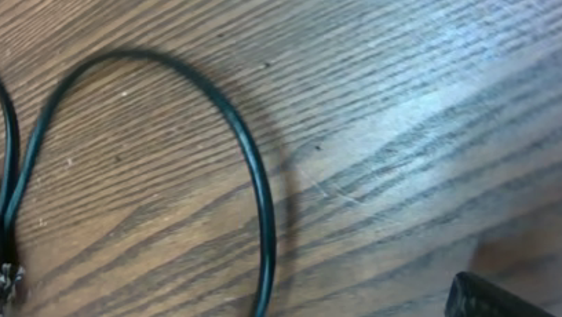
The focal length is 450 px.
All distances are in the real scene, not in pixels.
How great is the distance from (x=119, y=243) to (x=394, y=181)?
0.114 m

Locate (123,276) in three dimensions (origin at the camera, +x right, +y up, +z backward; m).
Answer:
(-0.066, -0.049, -0.183)

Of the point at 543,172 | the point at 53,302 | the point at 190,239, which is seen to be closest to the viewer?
the point at 543,172

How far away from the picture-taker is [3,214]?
0.681ft

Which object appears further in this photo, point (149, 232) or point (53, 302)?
point (53, 302)

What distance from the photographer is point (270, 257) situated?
0.157 metres

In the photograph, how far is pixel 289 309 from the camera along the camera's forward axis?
0.517ft

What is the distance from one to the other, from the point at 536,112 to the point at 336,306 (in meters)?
0.083

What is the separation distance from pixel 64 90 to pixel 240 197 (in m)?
0.100

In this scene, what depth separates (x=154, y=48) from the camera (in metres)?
0.175

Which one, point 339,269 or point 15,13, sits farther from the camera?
point 15,13

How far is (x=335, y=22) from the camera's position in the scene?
0.150 meters

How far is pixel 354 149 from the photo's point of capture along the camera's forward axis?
5.85 inches

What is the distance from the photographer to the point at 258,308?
0.159 m

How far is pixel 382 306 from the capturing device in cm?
14.7

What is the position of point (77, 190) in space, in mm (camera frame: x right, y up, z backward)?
(-91, -15, -192)

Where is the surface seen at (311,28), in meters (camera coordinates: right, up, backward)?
(0.010, 0.044, -0.152)

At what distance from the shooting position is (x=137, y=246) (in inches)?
7.11

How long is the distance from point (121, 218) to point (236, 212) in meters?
0.054

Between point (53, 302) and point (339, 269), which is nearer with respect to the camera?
point (339, 269)

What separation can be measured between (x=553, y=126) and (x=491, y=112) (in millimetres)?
15

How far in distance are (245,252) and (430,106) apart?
80 millimetres

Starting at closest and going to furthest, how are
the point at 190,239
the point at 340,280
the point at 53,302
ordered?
1. the point at 340,280
2. the point at 190,239
3. the point at 53,302
